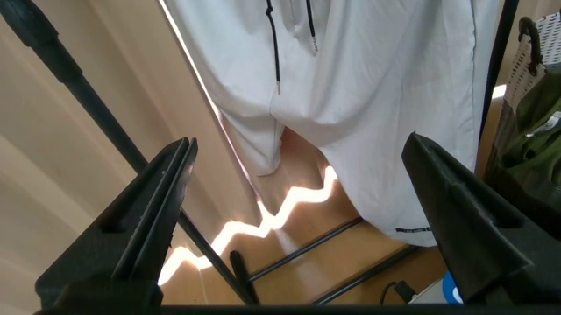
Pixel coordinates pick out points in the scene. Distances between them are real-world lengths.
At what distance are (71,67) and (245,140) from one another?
0.480 m

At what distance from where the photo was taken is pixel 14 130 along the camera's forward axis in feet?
1.757

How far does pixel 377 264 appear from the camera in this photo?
0.808 m

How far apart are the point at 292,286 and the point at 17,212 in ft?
2.296

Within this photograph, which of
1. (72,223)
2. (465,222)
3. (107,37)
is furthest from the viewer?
(72,223)

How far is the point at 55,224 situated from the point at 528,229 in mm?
869

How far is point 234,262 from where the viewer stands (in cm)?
91.2

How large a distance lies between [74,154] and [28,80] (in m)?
0.166

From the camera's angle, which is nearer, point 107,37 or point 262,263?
point 107,37

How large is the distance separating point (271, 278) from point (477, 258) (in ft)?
2.717

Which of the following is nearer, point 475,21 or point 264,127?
point 475,21

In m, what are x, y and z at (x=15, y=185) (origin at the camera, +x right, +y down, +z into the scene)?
(-0.554, 0.063, 0.597)

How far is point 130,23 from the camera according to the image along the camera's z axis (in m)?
0.516

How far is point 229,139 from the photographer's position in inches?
28.81

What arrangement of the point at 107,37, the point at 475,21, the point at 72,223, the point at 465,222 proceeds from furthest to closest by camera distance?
the point at 72,223, the point at 107,37, the point at 475,21, the point at 465,222

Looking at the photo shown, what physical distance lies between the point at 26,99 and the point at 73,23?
0.531ft

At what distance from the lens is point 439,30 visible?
0.792ft

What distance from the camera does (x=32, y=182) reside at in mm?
604

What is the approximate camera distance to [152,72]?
1.897ft

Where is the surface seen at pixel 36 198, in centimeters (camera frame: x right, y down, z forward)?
(-53.6, 9.3, 62.7)

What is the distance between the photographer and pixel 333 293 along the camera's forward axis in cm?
78.2

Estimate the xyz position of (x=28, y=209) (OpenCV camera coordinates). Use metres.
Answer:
(-0.565, 0.121, 0.640)

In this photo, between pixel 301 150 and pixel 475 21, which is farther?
pixel 301 150
